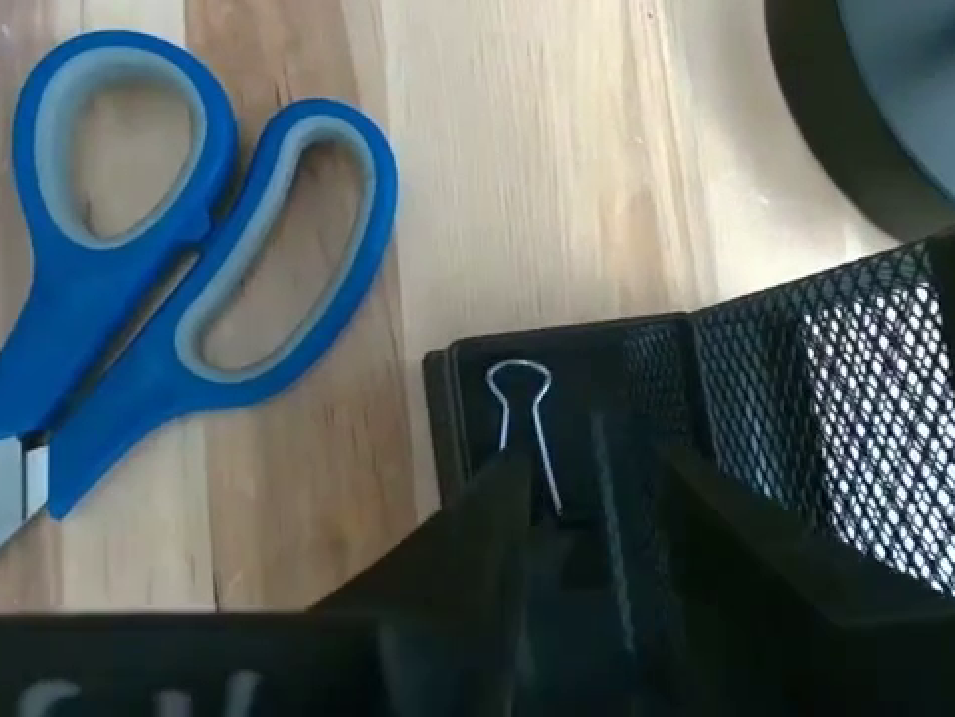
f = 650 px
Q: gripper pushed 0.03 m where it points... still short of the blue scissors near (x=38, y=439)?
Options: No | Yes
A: No
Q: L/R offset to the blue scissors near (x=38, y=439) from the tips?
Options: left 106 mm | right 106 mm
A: left 106 mm
